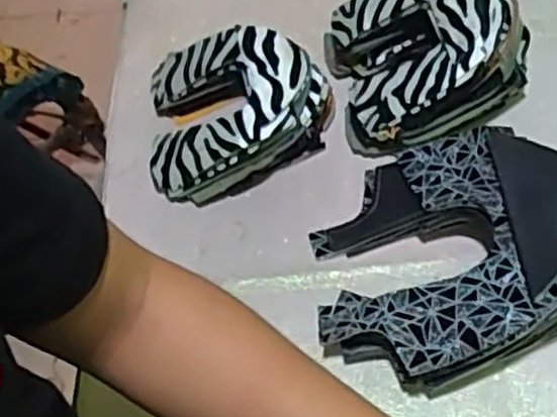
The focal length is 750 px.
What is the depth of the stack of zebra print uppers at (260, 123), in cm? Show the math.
Opposite edges: (153, 103), (332, 103)
Physical span: about 16.3 cm
Apparent span = 332 - 153 = 179 px
Distance = focal length * physical span / apparent span = 750 * 16.3 / 179 = 68.3 cm
